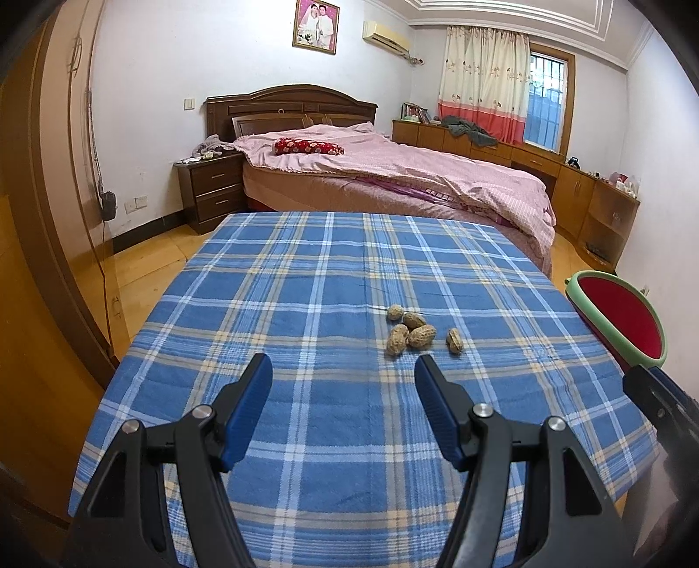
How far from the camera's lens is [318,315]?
264mm

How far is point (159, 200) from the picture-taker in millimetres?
1563

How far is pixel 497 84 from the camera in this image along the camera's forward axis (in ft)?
7.325

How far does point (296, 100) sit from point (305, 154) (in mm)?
1041

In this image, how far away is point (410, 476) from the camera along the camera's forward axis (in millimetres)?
138

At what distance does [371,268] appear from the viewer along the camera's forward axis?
1.116ft

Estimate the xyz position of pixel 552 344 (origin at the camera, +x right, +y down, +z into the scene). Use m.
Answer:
(0.232, 0.063, 0.232)

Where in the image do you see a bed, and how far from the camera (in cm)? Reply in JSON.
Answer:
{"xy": [393, 175], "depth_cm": 106.7}

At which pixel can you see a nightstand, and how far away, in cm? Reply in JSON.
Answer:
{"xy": [214, 192], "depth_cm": 159.4}

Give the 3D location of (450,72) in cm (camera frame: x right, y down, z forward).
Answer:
(140.1, -292.1, 254.1)

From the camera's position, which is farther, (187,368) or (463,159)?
(463,159)

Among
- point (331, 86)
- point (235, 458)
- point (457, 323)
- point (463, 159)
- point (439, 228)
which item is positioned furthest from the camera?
point (331, 86)

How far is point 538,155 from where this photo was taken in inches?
85.83

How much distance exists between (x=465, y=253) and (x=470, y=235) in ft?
0.290

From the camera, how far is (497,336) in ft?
0.808

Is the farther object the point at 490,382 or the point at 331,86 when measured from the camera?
the point at 331,86

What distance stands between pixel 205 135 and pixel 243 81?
0.561m

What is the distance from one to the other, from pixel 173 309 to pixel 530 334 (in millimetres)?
400

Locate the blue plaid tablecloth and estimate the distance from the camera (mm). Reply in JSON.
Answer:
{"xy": [306, 280], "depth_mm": 313}

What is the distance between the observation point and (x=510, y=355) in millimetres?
223
